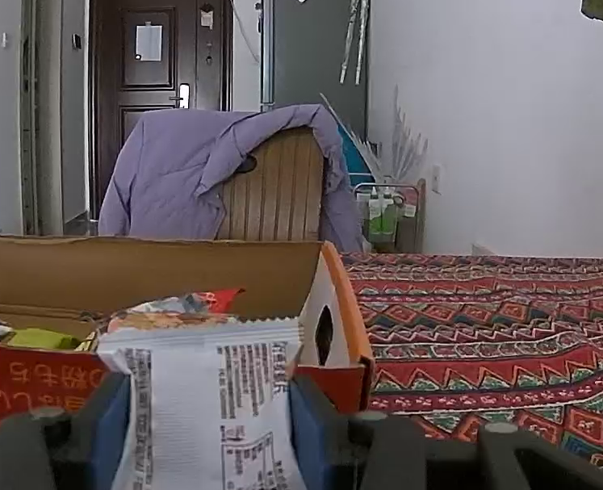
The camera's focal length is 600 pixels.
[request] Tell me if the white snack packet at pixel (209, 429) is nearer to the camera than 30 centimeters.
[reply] Yes.
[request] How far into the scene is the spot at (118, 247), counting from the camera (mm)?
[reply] 442
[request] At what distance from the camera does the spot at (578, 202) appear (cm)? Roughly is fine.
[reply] 107
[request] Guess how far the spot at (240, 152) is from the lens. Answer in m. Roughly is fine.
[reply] 1.23
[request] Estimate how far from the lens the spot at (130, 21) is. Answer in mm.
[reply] 4463
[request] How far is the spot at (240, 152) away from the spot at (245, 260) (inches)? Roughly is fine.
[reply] 32
